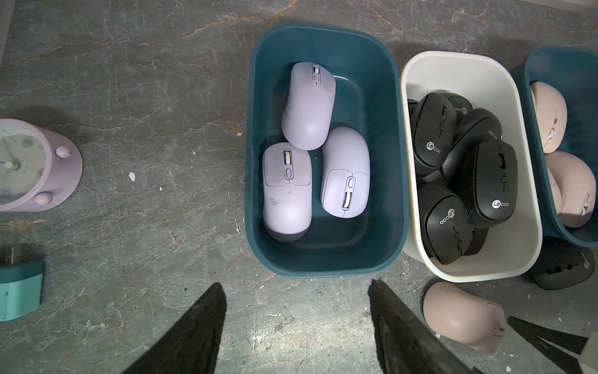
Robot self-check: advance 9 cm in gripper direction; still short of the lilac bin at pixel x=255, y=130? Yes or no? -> Yes.
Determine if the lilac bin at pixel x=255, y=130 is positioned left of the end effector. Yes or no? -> Yes.
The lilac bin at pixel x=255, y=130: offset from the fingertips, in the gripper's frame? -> 4.4 cm to the left / 3.3 cm up / 15.1 cm forward.
